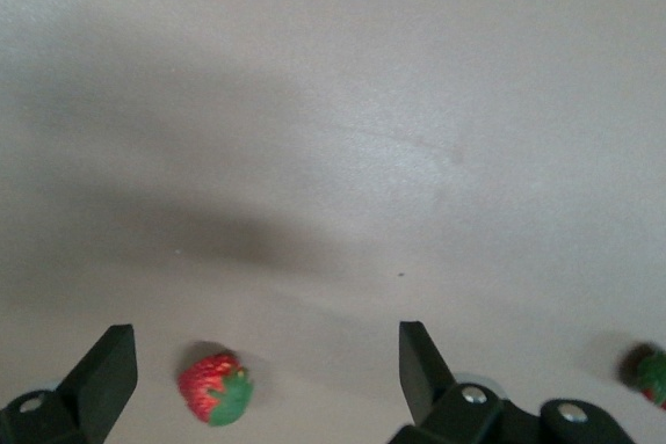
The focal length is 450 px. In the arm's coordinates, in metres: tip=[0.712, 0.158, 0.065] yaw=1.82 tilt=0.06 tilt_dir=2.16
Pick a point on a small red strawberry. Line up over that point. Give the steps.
Small red strawberry: pixel (216, 386)
Spot straight below the gripper: (268, 272)
Error right in the image ≈ -0.025 m
Error up in the image ≈ -0.046 m
Image right, in the arm's axes = (cos(yaw), sin(yaw)) = (cos(1.82), sin(1.82)) = (-0.247, 0.969)
Image up, in the arm's axes = (-sin(yaw), cos(yaw)) = (-0.969, -0.247)
Move = error right * image right + error up * image up = -0.025 * (-0.247, 0.969) + (-0.046) * (-0.969, -0.247) = (0.051, -0.013) m
New position = tip + move = (0.712, 0.158) + (0.051, -0.013) = (0.763, 0.145) m
Distance to move = sqrt(0.051^2 + (-0.013)^2) = 0.053 m
Lined up already (within 0.02 m)? 0.053 >= 0.02, so no
